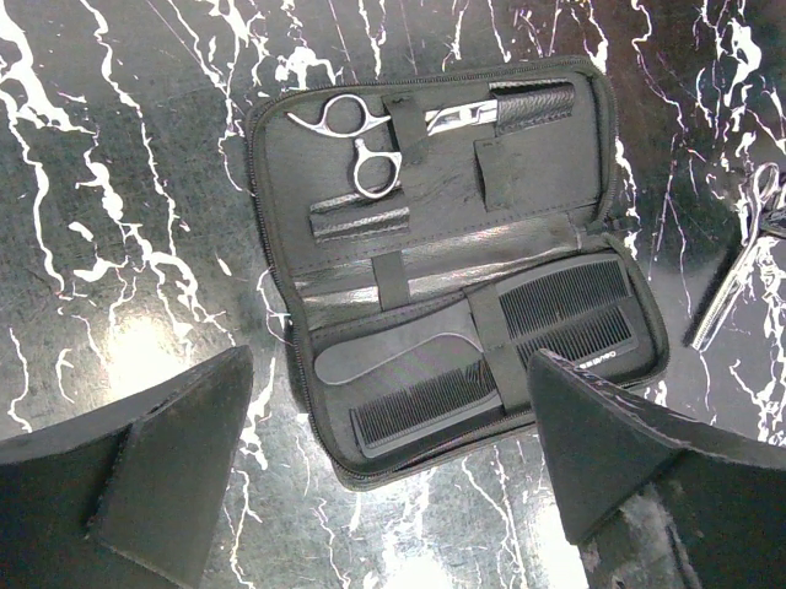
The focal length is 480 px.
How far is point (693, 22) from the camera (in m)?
0.325
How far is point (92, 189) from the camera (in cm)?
23.4
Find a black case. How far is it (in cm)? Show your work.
Position in the image: (517, 201)
Opposite edges: (286, 300), (606, 230)
Apparent span = √((606 - 286)² + (300 - 230)²) = 328 px
Physical span ≈ 20.5 cm
Depth = focal length · physical span / apparent span = 480 · 20.5 / 328 = 30.0 cm
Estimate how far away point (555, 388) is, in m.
0.126
